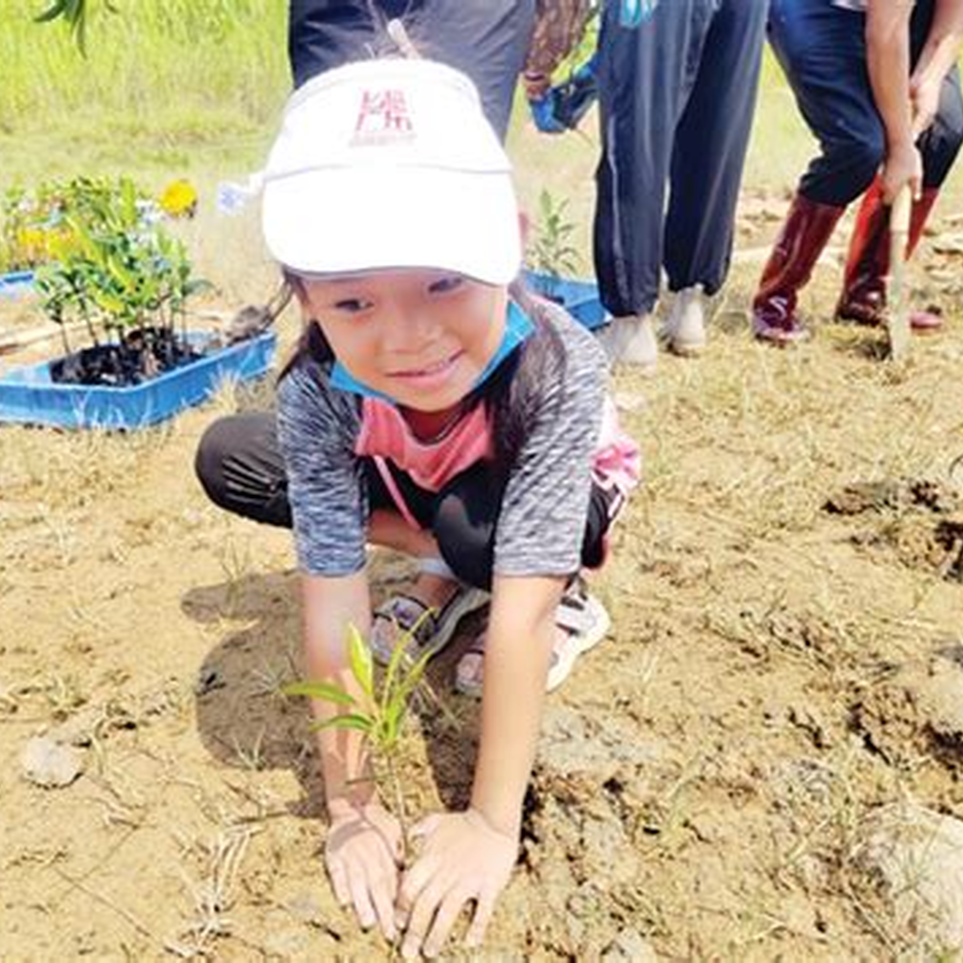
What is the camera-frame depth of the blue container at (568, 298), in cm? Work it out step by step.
Edges: (525, 271), (604, 325)
Actual span parallel to the image plane ≈ 29.8 cm
Span in pixels = √((604 − 525)² + (325 − 271)²) = 96 px
Focal length ≈ 1070 px
Distance from the camera = focal length × actual span ÷ span in pixels = 1070 × 29.8 ÷ 96 = 332.1 cm
